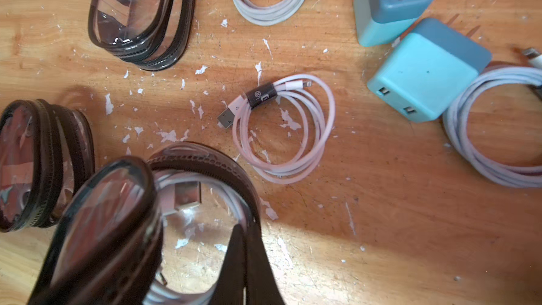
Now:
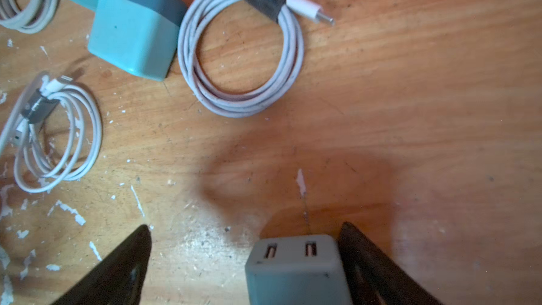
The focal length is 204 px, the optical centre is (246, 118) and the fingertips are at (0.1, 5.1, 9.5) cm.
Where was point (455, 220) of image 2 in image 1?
out of view
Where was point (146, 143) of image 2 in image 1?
[374, 170]
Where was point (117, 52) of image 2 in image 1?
[422, 94]
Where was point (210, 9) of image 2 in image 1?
[492, 80]
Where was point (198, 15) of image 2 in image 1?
[482, 82]
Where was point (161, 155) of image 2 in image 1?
[391, 186]
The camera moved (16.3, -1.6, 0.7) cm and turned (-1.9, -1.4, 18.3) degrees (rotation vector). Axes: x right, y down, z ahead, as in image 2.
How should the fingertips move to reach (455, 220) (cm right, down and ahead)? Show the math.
Same point in image 1: out of view, so can't triangulate
Depth ≈ 8.7 cm
Right of the camera ≈ 8.9 cm
Down from the camera ≈ 4.1 cm
From the fingertips = (right, down, depth) - fingertips = (8.9, 4.1, 8.7) - (0.1, 5.1, 9.5) = (8.8, -1.0, -0.8) cm
Between the fingers? no
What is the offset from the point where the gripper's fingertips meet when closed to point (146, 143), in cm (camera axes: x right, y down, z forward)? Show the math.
Same point in image 1: (374, 170)
Lens distortion: small
Corrected for the turn = (374, 170) rotated by (1.9, 1.4, -18.3) degrees = (389, 120)
Parallax in x = 389 - 146 = 243 px
Pixels from centre = 389 - 246 = 143 px
Depth = (focal length * move right - pixels from centre * move ahead) / parallax = (204 * 16.3 - 143 * 0.7) / 243 = (3325.2 - 100.1) / 243 = 3225.1 / 243 = 13.3 cm
Right of the camera ≈ -6.6 cm
Down from the camera ≈ 1.5 cm
From the fingertips = (right, down, depth) - fingertips = (-6.6, 1.5, 13.3) - (0.1, 5.1, 9.5) = (-6.7, -3.6, 3.8) cm
Between the fingers? no
